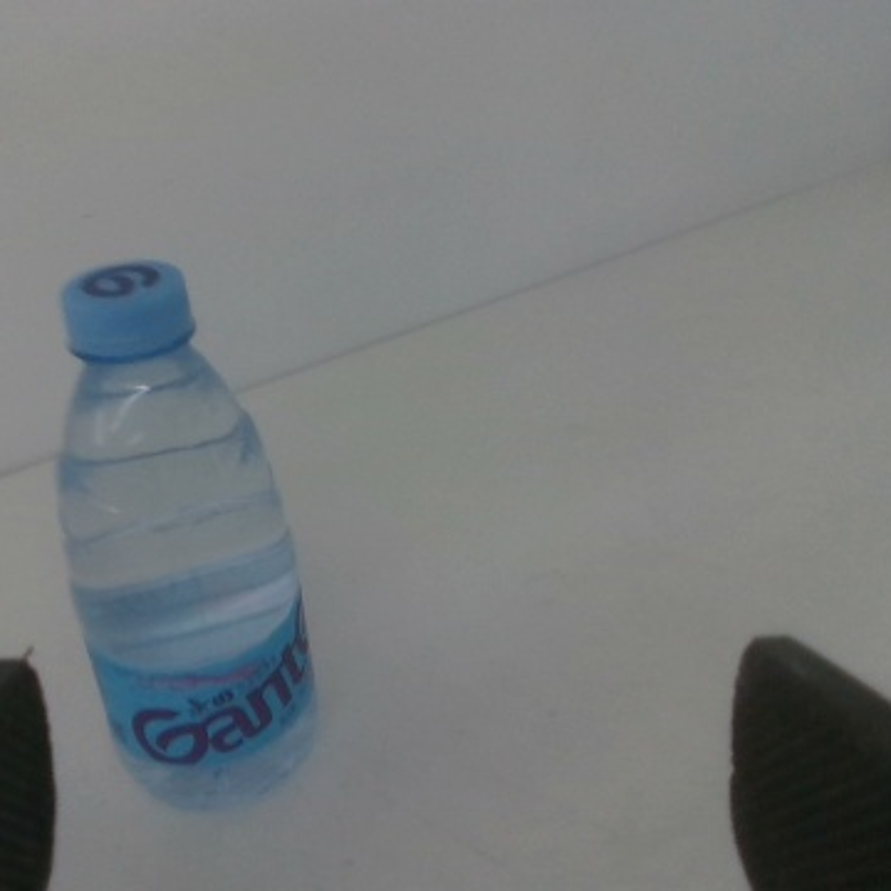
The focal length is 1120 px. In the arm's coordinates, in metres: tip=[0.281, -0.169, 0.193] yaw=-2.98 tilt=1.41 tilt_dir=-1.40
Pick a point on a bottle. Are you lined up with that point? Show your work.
Bottle: pixel (181, 550)
Spot straight below the gripper: below the image
Error right in the image ≈ -0.055 m
Error up in the image ≈ 0.153 m
Image right, in the arm's axes = (cos(yaw), sin(yaw)) = (cos(-2.98), sin(-2.98)) = (-0.987, -0.161)
Image up, in the arm's axes = (-sin(yaw), cos(yaw)) = (0.161, -0.987)
Move = error right · image right + error up · image up = -0.055 · (-0.987, -0.161) + 0.153 · (0.161, -0.987) = (0.079, -0.142) m
Goal = tip + move = (0.281, -0.169) + (0.079, -0.142) = (0.360, -0.311) m
Length of the move = √(0.079² + (-0.142)²) = 0.162 m
Lined up (within 0.02 m)? 0.162 ≥ 0.02, so no
